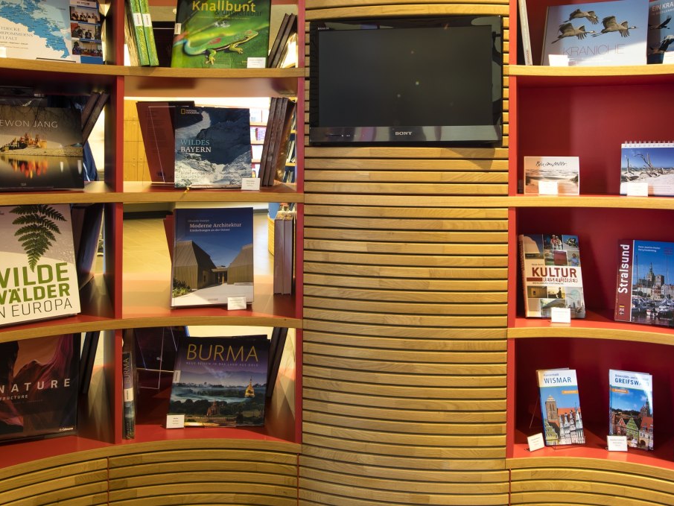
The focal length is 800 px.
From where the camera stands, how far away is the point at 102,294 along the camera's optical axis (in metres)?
3.41

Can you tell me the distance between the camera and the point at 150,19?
3.03 meters

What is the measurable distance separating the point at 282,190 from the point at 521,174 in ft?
3.26

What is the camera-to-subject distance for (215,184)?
3201 millimetres

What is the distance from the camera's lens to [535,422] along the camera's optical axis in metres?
3.32

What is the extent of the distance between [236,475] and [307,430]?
1.11ft

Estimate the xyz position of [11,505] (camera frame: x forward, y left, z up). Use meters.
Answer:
(2.96, 1.17, -0.91)

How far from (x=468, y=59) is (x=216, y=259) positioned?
4.17 feet

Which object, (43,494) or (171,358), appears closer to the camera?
(43,494)

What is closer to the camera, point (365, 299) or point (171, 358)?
point (365, 299)

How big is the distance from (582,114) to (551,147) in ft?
0.59

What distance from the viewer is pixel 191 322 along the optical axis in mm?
3147

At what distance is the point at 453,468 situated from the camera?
3.02m

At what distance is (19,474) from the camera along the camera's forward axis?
117 inches

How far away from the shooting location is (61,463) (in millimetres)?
3045

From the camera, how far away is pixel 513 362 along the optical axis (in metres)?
3.00

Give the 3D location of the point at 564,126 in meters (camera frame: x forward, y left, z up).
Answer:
(3.32, -0.95, 0.53)

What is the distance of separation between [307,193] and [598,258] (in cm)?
127

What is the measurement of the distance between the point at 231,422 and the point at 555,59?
1.93 meters

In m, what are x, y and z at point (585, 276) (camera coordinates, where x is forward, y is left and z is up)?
(3.38, -1.07, -0.10)

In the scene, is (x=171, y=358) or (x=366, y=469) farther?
(x=171, y=358)
